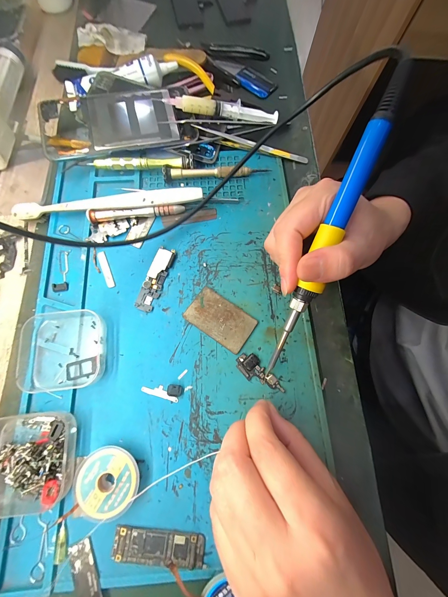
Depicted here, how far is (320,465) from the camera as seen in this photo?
15.7 centimetres

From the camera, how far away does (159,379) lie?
201 mm

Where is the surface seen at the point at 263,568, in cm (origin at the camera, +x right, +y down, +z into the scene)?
(1.9, 13.3, 11.5)

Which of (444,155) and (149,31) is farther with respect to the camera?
(149,31)

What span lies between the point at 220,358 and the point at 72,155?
0.254 meters

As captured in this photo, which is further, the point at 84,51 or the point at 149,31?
the point at 149,31

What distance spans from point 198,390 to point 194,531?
9.6 centimetres

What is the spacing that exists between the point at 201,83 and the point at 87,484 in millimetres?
424

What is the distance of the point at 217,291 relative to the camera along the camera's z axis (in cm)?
22.3

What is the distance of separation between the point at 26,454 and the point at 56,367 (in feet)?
0.200

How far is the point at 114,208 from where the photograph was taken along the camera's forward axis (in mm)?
233

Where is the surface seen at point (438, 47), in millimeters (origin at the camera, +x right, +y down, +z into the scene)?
(469, -550, 510)

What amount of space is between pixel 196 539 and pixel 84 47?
53.9 centimetres

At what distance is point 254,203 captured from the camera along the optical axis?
0.250 metres

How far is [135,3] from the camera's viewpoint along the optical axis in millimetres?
343

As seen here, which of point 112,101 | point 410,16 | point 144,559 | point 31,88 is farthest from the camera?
point 410,16

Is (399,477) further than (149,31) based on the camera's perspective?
No

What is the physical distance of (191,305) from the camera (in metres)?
0.217

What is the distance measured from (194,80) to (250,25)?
0.158m

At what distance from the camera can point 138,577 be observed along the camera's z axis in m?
0.163

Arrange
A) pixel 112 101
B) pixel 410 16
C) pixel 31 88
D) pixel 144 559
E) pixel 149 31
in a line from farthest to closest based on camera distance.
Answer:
1. pixel 410 16
2. pixel 149 31
3. pixel 31 88
4. pixel 112 101
5. pixel 144 559

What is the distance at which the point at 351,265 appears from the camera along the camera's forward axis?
14.7 cm

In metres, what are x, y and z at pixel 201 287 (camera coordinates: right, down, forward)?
(-0.022, -0.011, 0.225)
